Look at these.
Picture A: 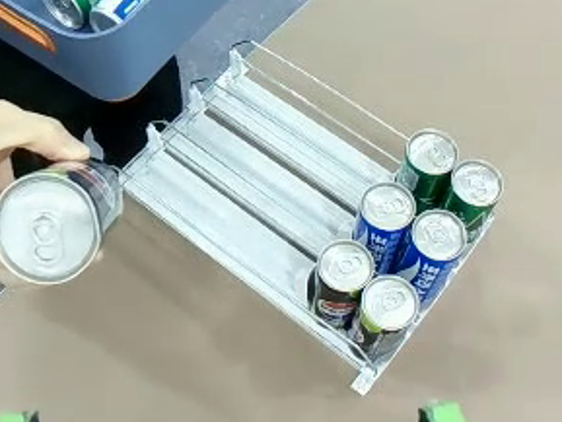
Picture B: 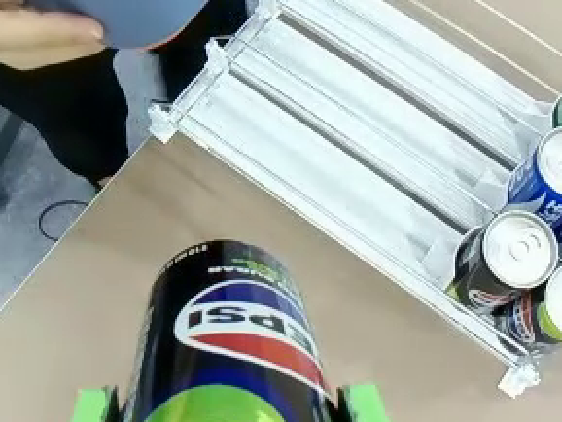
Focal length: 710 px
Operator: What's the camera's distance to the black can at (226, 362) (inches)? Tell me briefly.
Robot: Around 5.1 inches.
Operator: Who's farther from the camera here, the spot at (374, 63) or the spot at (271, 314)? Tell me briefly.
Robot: The more distant is the spot at (374, 63).
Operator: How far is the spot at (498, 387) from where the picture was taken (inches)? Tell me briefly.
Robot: Roughly 21.0 inches.
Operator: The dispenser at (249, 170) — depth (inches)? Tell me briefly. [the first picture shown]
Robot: Approximately 31.9 inches.
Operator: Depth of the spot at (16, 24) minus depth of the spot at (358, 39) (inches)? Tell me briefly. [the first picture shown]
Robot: Close to -15.8 inches.
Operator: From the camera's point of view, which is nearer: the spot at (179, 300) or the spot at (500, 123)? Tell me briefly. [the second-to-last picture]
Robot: It looks like the spot at (179, 300) is nearer.
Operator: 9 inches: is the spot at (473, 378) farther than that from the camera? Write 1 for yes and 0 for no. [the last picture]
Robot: 1
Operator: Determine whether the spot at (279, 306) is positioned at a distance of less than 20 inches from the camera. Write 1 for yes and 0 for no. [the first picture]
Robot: 0
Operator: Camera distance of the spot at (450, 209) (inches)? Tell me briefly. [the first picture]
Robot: The spot at (450, 209) sits about 26.6 inches away.
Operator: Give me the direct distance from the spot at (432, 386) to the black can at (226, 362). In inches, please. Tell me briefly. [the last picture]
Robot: Around 17.3 inches, point to point.
